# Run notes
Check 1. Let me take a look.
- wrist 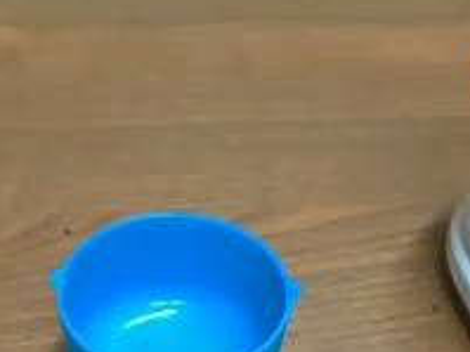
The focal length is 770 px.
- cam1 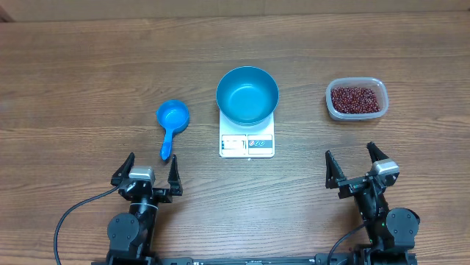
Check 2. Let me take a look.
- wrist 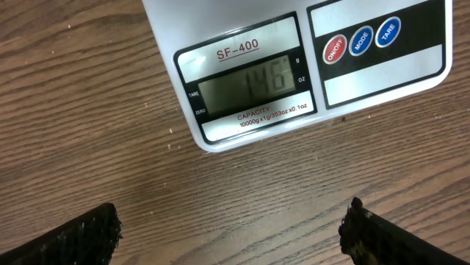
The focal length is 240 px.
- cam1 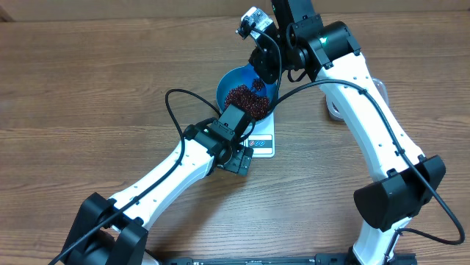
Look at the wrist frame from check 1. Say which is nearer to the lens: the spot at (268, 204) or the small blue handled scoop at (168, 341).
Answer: small blue handled scoop at (168, 341)
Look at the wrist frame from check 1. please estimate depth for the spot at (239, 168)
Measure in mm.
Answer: 440
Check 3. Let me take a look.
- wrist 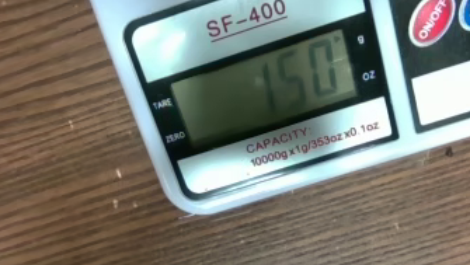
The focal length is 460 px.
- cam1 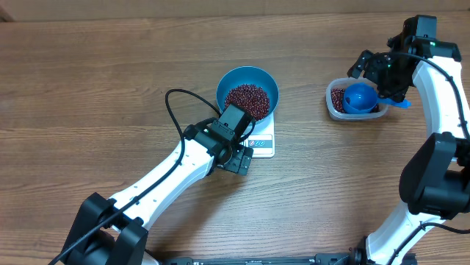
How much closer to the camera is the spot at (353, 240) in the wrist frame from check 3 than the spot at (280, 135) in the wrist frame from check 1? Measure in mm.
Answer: 316
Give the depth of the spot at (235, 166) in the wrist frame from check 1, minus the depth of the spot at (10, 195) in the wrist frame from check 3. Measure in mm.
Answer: 283
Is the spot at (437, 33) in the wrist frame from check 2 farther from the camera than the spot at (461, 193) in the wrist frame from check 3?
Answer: no
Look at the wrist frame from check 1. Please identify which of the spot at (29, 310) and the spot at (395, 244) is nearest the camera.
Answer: spot at (29, 310)
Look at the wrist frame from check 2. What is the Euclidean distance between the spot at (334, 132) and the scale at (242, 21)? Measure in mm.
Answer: 90
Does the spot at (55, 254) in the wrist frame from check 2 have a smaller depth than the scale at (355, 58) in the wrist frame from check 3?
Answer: yes
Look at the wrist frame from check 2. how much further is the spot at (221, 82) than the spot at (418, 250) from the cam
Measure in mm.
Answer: 70
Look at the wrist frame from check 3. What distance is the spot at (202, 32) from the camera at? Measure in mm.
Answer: 131
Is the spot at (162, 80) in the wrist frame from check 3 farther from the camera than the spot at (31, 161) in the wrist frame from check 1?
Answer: no
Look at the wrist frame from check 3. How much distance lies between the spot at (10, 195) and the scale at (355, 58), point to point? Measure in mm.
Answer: 125
